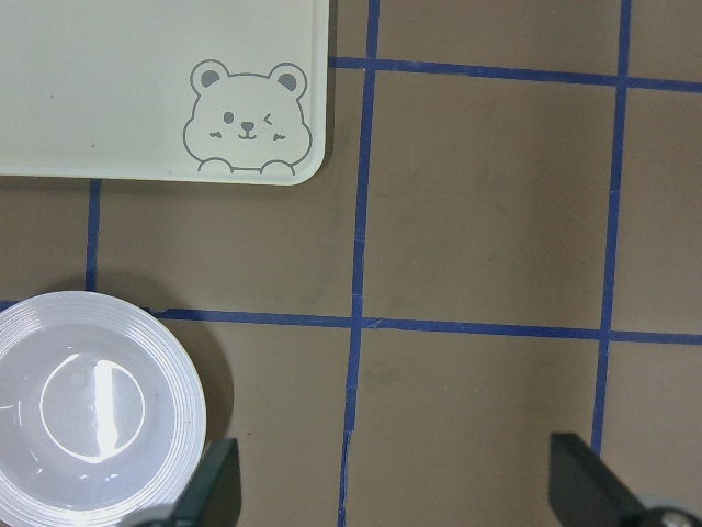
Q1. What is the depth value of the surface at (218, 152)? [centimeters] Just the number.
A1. 46.6

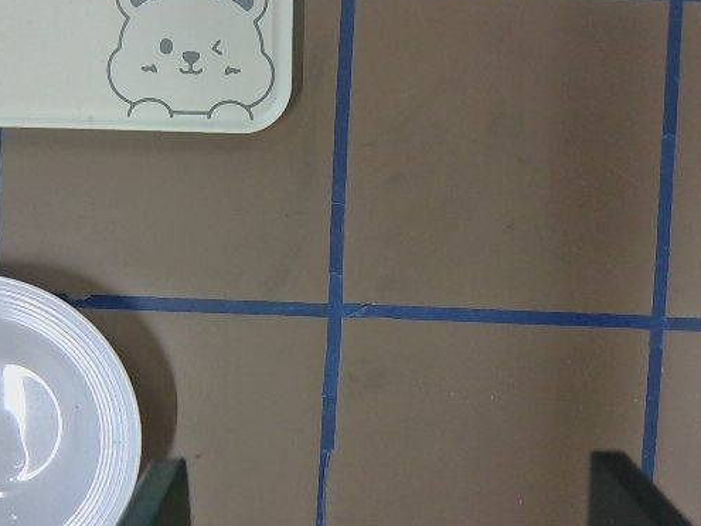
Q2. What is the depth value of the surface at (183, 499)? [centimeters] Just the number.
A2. 14.5

